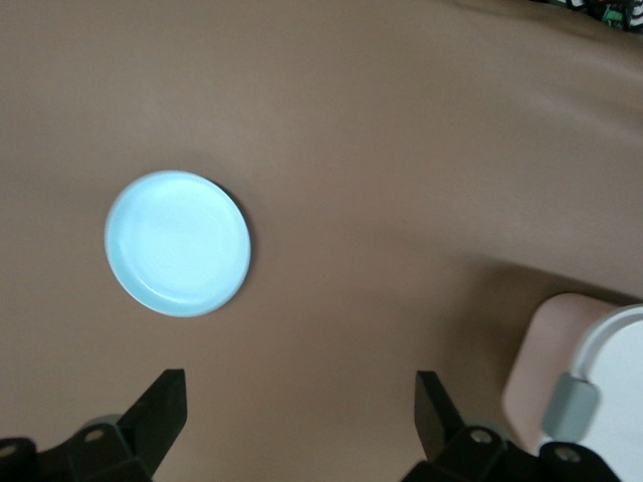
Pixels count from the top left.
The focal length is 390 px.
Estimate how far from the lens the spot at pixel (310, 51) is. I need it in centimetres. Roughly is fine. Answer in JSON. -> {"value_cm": 47}
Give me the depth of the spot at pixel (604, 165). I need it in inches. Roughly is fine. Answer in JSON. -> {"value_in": 19}
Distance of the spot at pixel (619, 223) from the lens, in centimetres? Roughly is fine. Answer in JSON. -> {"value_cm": 49}
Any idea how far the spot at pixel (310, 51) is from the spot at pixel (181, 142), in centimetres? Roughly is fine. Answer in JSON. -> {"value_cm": 20}
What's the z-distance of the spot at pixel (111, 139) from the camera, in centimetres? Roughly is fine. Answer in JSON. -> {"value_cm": 49}
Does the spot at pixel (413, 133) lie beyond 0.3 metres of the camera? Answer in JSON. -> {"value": true}
